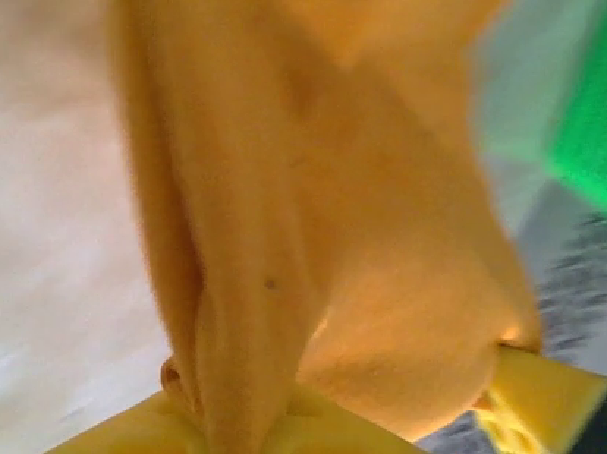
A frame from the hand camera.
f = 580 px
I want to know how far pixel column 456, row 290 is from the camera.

In this image, the depth of pixel column 456, row 290 is roughly 8.2 inches.

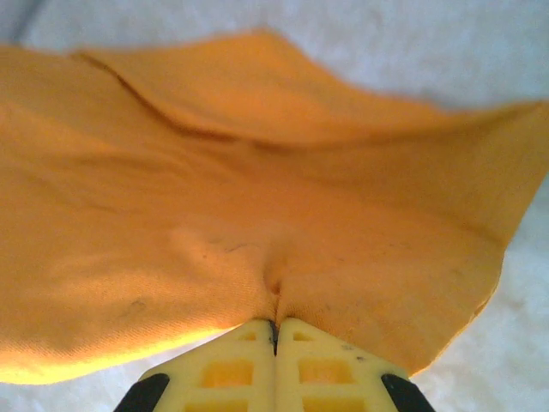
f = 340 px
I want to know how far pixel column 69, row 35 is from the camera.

In this image, the depth of pixel column 69, row 35 is roughly 19.2 inches.

